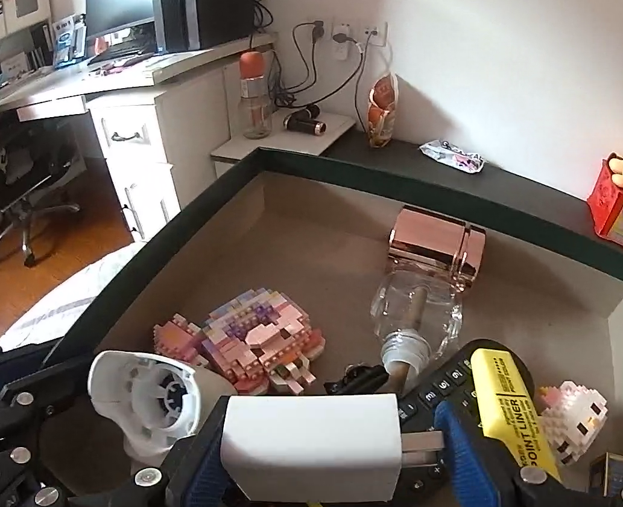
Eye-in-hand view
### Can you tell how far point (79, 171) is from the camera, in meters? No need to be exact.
1.86m, roughly.

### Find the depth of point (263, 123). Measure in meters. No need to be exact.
Its depth is about 1.03m.

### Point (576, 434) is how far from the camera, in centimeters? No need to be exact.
It's roughly 12cm from the lens.

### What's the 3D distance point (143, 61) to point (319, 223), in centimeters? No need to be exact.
Just about 93cm.

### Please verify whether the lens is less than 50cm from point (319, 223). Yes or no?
yes

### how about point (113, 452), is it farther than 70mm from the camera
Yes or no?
yes

